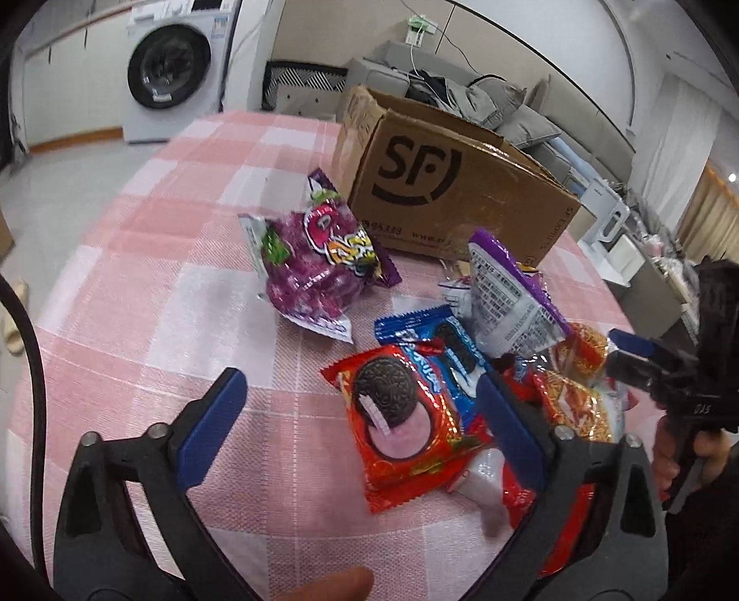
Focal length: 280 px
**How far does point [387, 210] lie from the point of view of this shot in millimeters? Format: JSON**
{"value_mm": 259}

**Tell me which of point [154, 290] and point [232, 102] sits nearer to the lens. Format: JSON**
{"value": "point [154, 290]"}

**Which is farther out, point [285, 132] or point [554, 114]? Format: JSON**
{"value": "point [554, 114]"}

